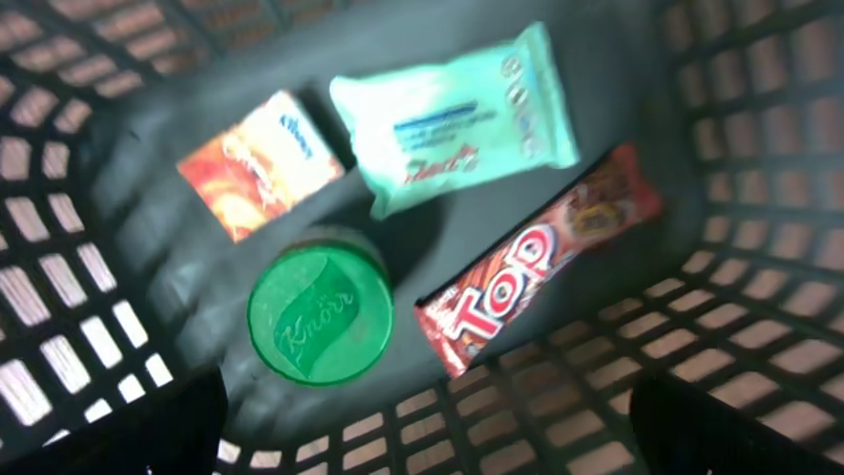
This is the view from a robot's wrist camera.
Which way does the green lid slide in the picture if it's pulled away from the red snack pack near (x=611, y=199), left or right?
left
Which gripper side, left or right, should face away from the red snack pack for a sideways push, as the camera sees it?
left
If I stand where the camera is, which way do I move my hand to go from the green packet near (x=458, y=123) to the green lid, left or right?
left
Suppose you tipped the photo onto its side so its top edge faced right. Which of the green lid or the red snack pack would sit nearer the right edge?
the red snack pack
